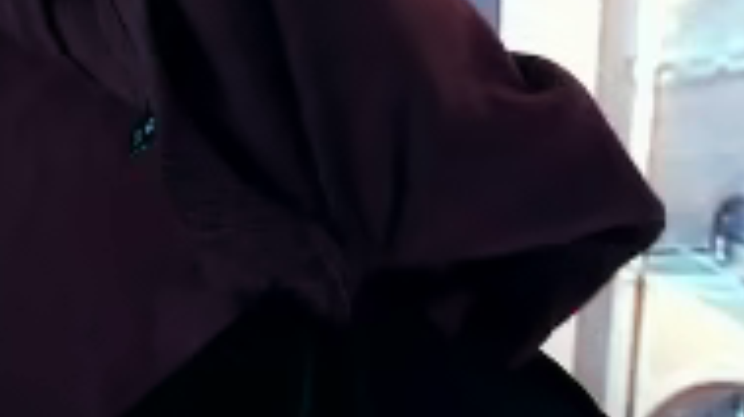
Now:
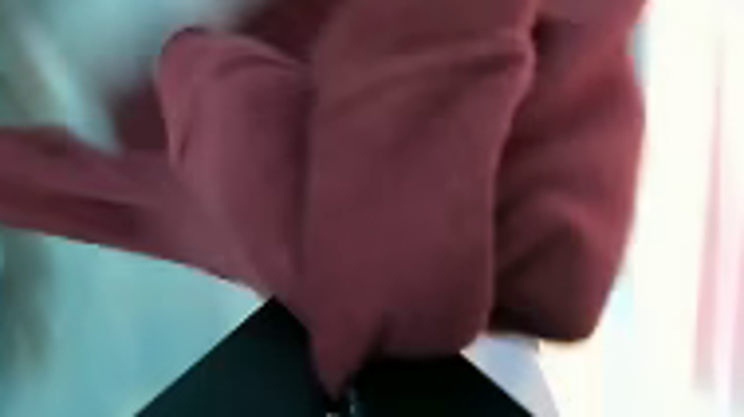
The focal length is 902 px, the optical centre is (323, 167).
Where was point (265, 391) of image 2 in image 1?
on the gripper
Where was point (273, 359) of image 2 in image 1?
on the gripper
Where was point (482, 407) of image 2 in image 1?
on the gripper
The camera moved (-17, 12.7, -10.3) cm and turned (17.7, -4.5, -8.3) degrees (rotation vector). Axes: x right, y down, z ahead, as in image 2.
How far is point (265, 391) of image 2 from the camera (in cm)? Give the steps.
Match in image 1: it moves with the camera, so can't triangulate
Depth by eye ~ 13.6 cm
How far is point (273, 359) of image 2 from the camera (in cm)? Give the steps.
Match in image 1: it moves with the camera, so can't triangulate
Depth by eye ~ 14.7 cm
